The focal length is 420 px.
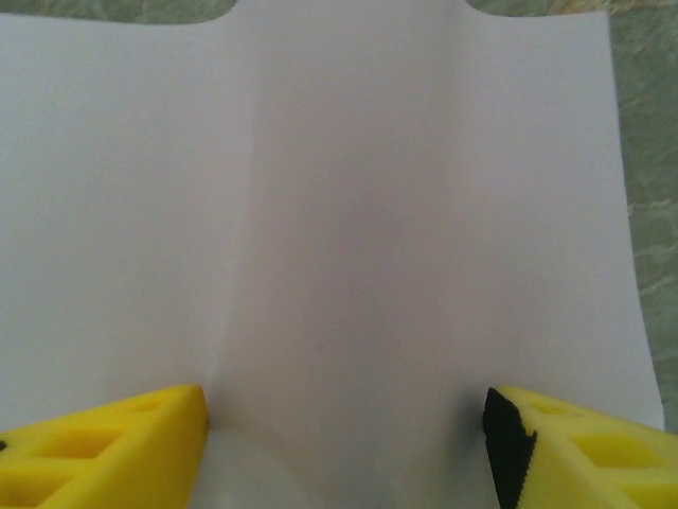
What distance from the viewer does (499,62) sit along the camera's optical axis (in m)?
0.096

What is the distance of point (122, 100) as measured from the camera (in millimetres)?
98

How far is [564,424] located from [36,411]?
11.3 centimetres

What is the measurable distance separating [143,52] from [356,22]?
0.051 meters

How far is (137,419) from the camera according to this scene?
0.253 ft

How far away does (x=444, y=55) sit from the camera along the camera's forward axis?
0.317 feet

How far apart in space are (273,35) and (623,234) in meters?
0.094

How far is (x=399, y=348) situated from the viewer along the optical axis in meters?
0.096

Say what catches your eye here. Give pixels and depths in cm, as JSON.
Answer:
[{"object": "sheet", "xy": [339, 212], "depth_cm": 9.7}]

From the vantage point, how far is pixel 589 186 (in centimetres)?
9.6

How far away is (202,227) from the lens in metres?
0.097

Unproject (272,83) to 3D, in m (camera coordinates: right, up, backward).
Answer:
(-0.014, 0.040, -0.097)

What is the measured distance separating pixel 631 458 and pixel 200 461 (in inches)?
3.37

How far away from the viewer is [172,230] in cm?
9.7

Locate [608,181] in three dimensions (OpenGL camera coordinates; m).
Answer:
(0.064, 0.017, -0.096)
